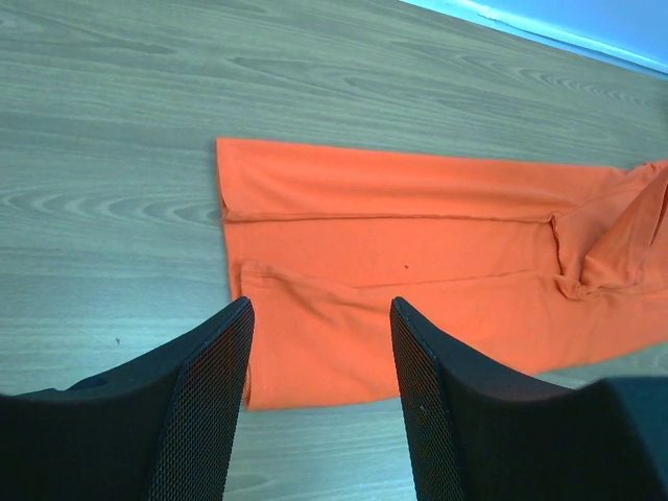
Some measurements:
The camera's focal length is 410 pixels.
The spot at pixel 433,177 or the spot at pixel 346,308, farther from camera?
That's the spot at pixel 433,177.
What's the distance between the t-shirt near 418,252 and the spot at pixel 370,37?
I get 26.5 cm.
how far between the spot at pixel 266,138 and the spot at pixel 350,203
About 10.2 cm apart.
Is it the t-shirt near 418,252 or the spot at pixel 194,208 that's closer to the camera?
The spot at pixel 194,208 sits closer.
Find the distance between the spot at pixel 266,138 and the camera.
Roughly 39.2 cm from the viewpoint.
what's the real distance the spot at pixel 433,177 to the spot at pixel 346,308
About 17.9 cm apart.
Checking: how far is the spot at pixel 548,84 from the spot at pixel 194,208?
I get 50.5 cm.
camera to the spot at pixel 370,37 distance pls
Around 47.5 cm.
